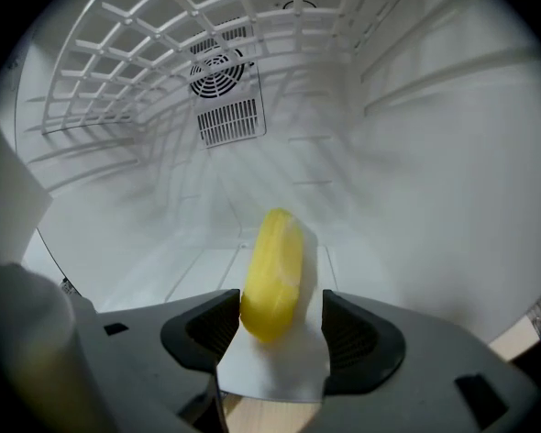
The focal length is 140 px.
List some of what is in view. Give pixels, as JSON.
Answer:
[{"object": "mini fridge", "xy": [425, 171]}]

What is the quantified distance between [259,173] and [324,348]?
204 mm

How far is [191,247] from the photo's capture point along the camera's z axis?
217 millimetres

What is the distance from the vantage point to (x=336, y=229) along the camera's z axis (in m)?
0.187

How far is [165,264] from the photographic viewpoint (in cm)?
18.2

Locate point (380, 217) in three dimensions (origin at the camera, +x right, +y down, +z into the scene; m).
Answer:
(0.107, 0.001, 0.113)

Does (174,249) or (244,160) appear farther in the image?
(174,249)

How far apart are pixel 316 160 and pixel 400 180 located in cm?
10.8

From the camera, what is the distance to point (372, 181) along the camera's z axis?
0.394 ft

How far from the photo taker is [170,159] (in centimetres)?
20.4

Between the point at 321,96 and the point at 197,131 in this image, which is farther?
the point at 197,131

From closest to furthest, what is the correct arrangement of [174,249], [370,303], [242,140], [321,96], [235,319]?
[370,303]
[235,319]
[321,96]
[242,140]
[174,249]

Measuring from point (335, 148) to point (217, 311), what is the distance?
20.2 centimetres

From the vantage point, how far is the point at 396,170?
83 millimetres

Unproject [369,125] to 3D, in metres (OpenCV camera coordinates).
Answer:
(0.098, -0.093, 0.106)

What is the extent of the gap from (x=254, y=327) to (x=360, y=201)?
17.2 cm

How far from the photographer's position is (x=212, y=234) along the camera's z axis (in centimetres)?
24.4

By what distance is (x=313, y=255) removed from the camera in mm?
165
